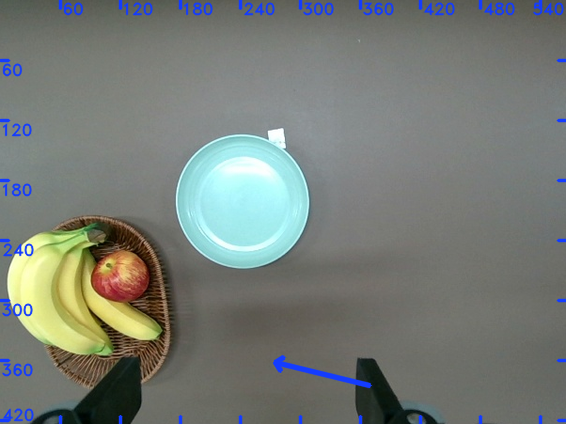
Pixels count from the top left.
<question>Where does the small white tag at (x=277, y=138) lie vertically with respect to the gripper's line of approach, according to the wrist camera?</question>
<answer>Measured in the wrist cam image, the small white tag at (x=277, y=138)'s vertical distance from the end effector's aim line is 6 inches up.</answer>
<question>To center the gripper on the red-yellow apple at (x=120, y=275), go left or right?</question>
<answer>The red-yellow apple at (x=120, y=275) is positioned to the gripper's left.</answer>
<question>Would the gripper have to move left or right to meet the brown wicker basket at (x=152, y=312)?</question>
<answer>Aligning the TCP with the brown wicker basket at (x=152, y=312) requires a shift to the left.</answer>
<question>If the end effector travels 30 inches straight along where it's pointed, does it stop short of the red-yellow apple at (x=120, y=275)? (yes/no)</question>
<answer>No.</answer>
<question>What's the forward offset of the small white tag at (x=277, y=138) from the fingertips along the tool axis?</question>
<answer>Only counting the approach direction, the small white tag at (x=277, y=138) is forward of the fingertip plane by 16 inches.</answer>
